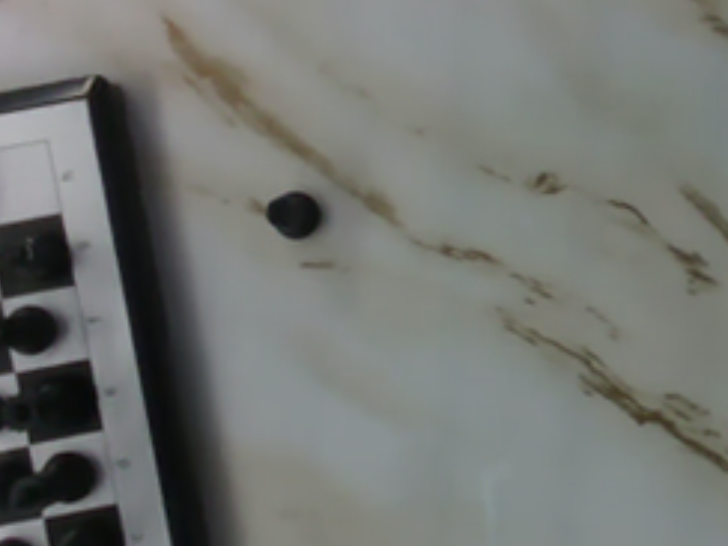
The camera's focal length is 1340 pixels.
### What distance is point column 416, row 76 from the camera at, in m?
Maybe 0.427 m.

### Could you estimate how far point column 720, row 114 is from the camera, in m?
Its depth is about 0.413 m.

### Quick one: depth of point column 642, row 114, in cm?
Around 41.6 cm.

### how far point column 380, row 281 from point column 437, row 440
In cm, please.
roughly 5.3 cm

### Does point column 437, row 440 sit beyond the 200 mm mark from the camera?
Yes.

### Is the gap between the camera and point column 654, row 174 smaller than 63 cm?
Yes.

